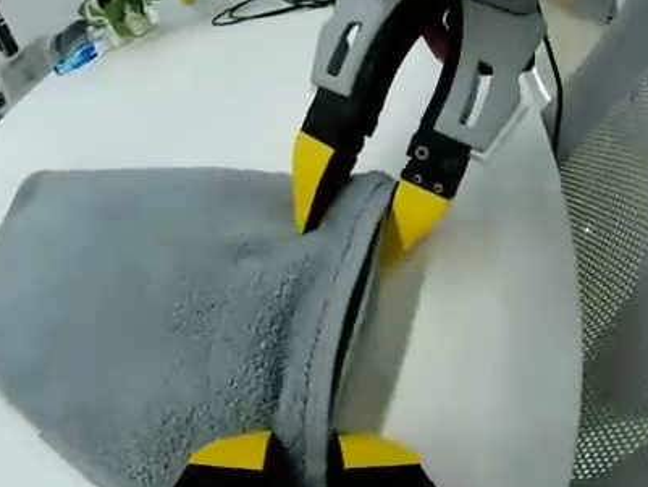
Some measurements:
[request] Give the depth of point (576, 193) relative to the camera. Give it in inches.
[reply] ~7.0in
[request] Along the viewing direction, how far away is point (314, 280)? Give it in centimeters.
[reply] ~13.9cm
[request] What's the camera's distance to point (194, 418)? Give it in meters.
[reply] ~0.114m
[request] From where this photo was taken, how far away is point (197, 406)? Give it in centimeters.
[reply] ~11.6cm
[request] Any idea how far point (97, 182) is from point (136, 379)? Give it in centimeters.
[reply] ~15.5cm
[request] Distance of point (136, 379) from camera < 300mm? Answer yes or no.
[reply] Yes
